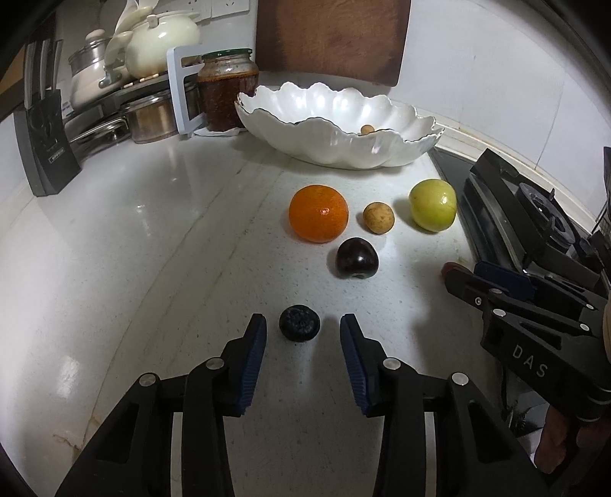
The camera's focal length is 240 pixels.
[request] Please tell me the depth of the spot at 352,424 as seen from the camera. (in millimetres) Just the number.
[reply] 100
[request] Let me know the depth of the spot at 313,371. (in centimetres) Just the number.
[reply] 12.0
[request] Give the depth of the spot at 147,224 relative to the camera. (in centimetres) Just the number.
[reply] 19.0
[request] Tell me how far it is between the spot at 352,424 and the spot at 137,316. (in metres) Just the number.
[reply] 0.153
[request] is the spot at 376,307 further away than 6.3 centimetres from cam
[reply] Yes
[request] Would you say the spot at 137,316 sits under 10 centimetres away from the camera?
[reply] No
